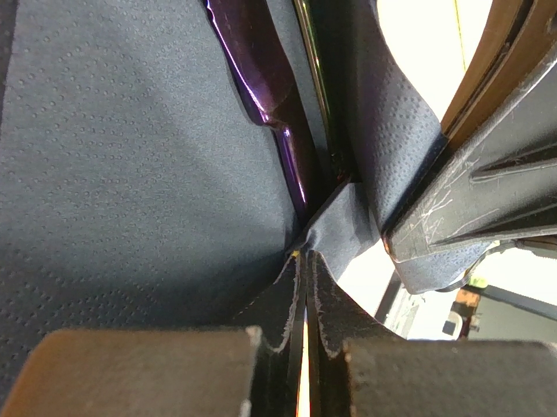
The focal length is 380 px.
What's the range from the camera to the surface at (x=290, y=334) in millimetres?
roughly 71mm
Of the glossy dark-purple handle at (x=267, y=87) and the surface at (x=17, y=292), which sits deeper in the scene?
the glossy dark-purple handle at (x=267, y=87)
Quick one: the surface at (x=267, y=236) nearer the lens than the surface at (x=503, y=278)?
yes
